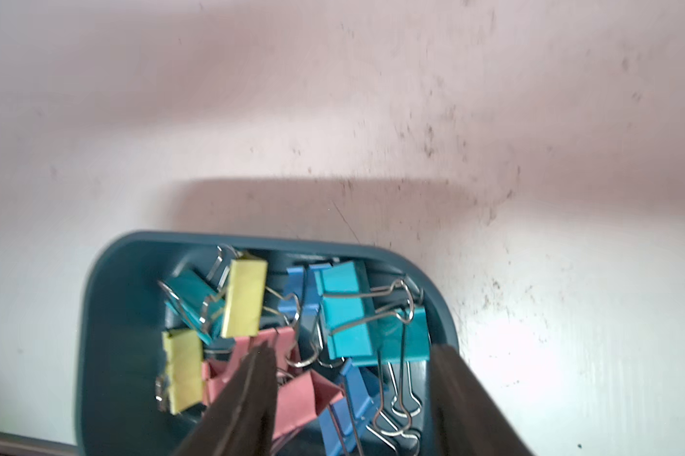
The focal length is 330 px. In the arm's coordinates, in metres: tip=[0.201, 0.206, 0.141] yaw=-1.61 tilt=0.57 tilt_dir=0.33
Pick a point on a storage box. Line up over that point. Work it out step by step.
Storage box: at (109, 292)
Where the gripper would land: (405, 269)
Offset right in the image ≈ -0.213 m
Offset up in the image ≈ -0.019 m
Image right, in the arm's axes = (cos(yaw), sin(yaw)) = (cos(-1.61), sin(-1.61)) = (-0.039, -0.999)
Image up, in the arm's axes = (-sin(yaw), cos(yaw)) = (0.999, -0.039)
Move = offset right × image right + offset up × image up = -0.213 × (-0.039, -0.999) + (-0.019) × (0.999, -0.039) = (-0.011, 0.214) m
Target = tip + move = (0.201, 0.206) + (-0.011, 0.214) = (0.190, 0.420) m
Distance to move = √((-0.011)² + 0.214²) = 0.214 m
Lined up to begin with (within 0.02 m)? 0.214 ≥ 0.02, so no
